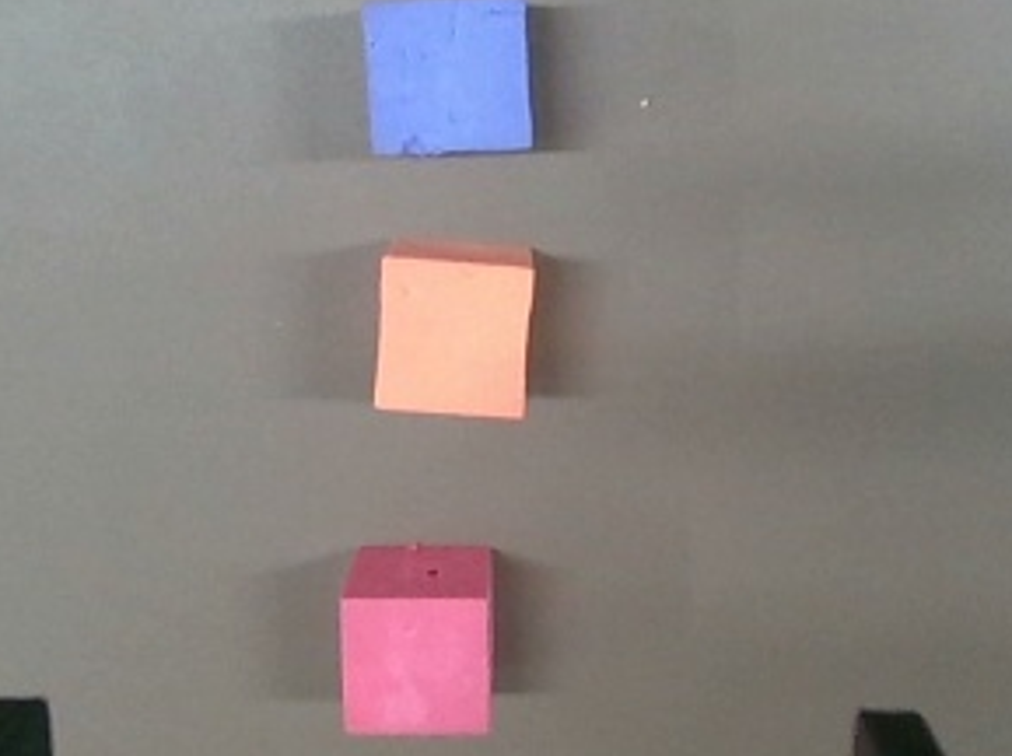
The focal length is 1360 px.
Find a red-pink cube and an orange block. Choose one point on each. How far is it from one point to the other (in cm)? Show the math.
Red-pink cube: at (414, 600), depth ≈ 54.8 cm
Orange block: at (453, 302), depth ≈ 52.9 cm
Offset in the image plane ≈ 12.2 cm
Depth offset = 54.8 - 52.9 = 1.9 cm
Straight-line distance = √(offset in the image plane² + depth offset²) = √(12.2² + 1.9²) = 12.3 cm
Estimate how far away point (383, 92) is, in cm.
52.1
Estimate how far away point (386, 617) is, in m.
0.549
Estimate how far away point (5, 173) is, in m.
0.581
